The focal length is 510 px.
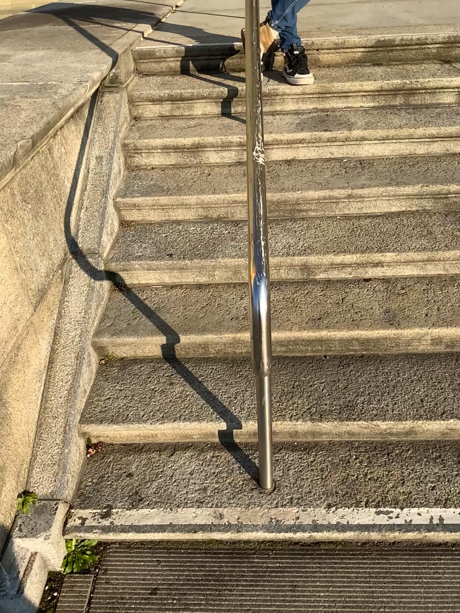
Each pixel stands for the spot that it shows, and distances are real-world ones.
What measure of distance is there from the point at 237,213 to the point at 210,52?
3.63 feet

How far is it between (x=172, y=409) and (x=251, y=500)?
398 millimetres

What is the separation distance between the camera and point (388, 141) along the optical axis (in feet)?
7.72

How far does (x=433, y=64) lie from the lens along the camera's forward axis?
2619 mm

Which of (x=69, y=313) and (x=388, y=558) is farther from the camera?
(x=69, y=313)

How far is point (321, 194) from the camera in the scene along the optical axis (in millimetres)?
2201

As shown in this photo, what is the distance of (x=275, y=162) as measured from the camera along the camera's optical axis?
2.31 meters

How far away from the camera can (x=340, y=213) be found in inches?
85.7

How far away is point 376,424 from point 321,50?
83.8 inches

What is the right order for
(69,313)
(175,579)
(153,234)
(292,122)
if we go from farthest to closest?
1. (292,122)
2. (153,234)
3. (69,313)
4. (175,579)

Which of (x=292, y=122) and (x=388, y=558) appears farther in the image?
(x=292, y=122)

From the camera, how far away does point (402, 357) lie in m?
1.90

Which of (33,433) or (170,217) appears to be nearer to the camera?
(33,433)

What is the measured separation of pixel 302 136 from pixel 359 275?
792 millimetres

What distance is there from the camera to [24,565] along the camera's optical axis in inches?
56.7

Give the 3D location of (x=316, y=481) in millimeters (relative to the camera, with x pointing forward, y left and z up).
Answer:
(1628, -280, -582)

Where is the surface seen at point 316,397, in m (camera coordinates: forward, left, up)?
(1.75, -0.30, -0.34)

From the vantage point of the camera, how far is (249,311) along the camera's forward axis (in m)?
1.79

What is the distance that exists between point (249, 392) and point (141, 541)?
1.93 ft

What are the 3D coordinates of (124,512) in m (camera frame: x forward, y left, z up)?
(1.56, 0.32, -0.65)

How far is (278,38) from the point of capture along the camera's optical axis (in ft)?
7.99

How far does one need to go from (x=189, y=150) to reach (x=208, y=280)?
72 centimetres

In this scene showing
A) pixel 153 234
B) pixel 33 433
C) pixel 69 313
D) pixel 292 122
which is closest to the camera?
pixel 33 433
